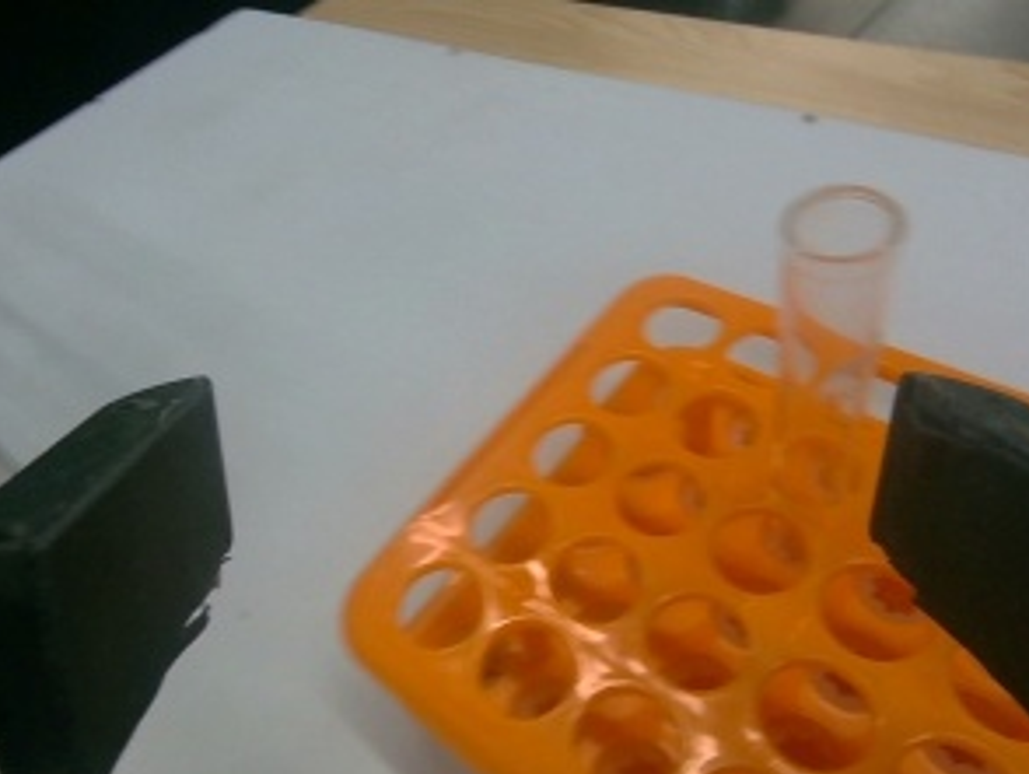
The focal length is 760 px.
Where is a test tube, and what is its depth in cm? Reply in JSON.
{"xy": [845, 222], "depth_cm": 10.2}
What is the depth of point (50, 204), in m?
0.398
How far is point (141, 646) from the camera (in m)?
0.074
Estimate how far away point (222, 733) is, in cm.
19.7
